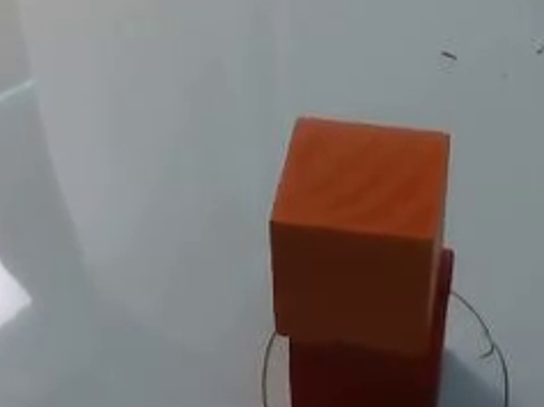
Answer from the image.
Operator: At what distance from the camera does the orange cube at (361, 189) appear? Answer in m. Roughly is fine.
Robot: That's 0.41 meters.
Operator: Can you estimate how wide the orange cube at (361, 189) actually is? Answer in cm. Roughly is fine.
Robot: I'd estimate 5 centimeters.
